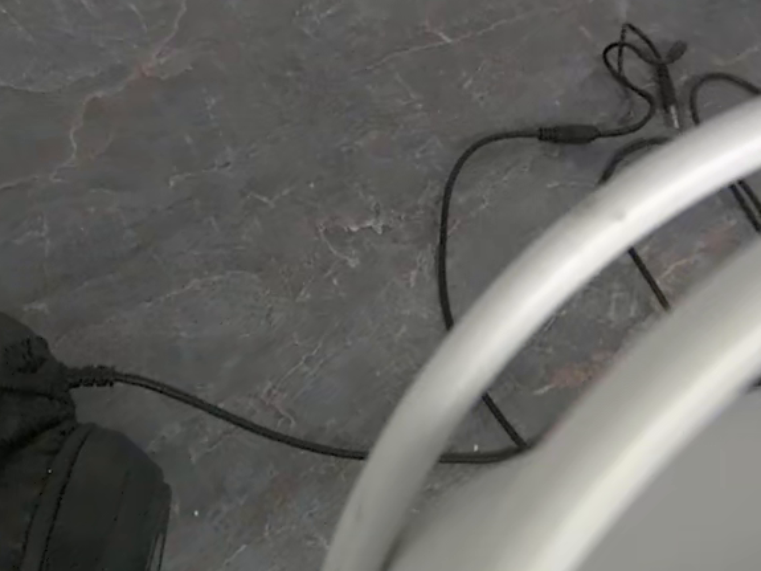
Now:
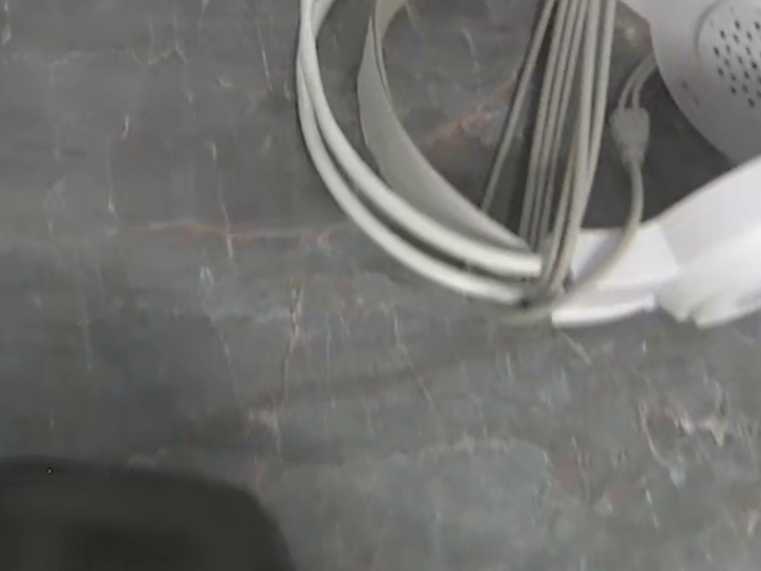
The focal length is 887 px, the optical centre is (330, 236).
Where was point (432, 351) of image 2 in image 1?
[154, 230]
